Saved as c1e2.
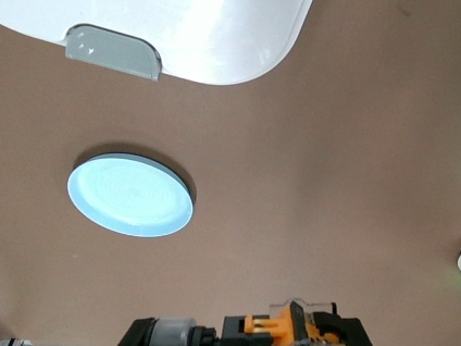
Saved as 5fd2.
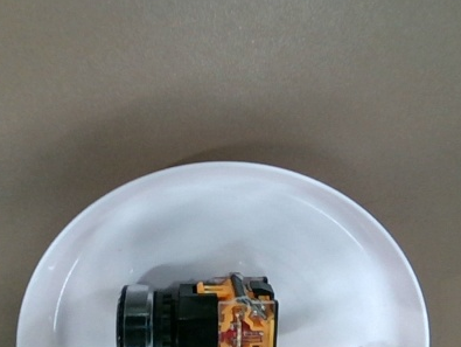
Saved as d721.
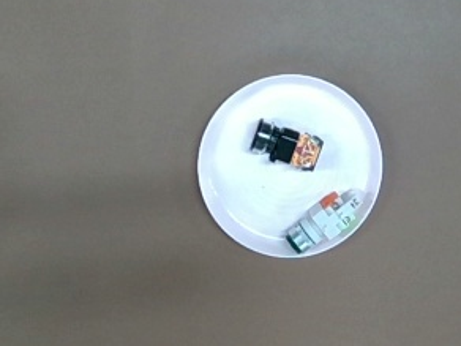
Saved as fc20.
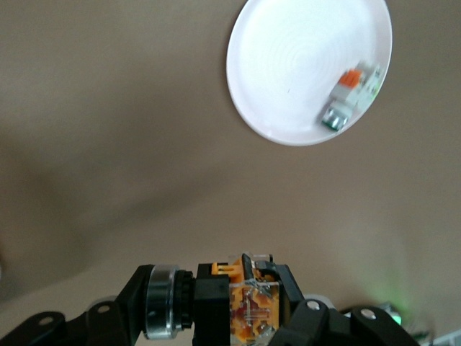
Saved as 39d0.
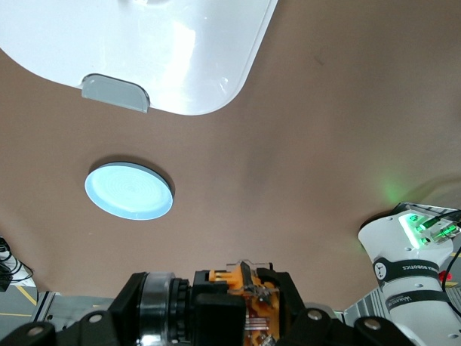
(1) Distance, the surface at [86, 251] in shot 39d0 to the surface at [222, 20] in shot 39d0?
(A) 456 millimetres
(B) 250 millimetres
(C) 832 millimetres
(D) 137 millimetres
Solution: (C)
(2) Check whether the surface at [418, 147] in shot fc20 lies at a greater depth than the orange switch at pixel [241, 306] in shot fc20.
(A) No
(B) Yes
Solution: (B)
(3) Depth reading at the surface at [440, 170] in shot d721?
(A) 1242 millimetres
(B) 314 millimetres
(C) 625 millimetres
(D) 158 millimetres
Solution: (C)
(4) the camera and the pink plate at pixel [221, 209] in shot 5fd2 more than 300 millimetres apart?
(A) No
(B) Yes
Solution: (A)
